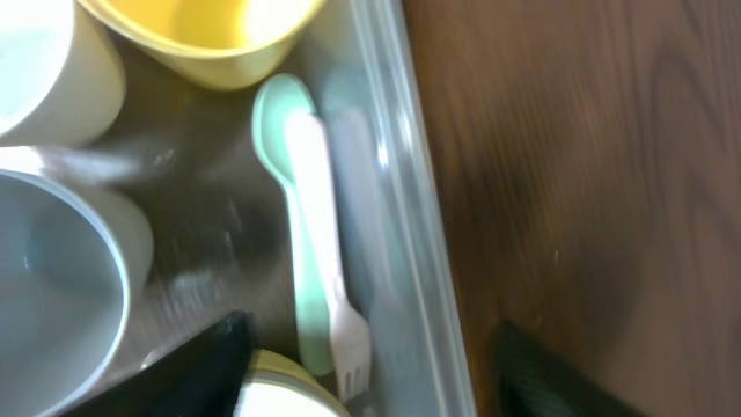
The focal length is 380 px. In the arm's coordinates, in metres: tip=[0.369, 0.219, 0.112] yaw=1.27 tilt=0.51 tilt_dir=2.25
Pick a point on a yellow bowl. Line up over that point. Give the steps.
Yellow bowl: at (222, 41)
Going straight down, the gripper lands at: (305, 270)
Error right in the image ≈ -0.042 m
Error up in the image ≈ 0.117 m
Image right, in the arm's axes = (cos(yaw), sin(yaw)) = (cos(1.27), sin(1.27)) = (0.296, 0.955)
Image up, in the arm's axes = (-sin(yaw), cos(yaw)) = (-0.955, 0.296)
Move = error right · image right + error up · image up = -0.042 · (0.296, 0.955) + 0.117 · (-0.955, 0.296) = (-0.124, -0.005) m
Target = tip + move = (0.369, 0.219) + (-0.124, -0.005) = (0.245, 0.214) m
Length of the move = √((-0.124)² + (-0.005)²) = 0.124 m
Lined up before the move (within 0.02 m)? 0.124 ≥ 0.02, so no
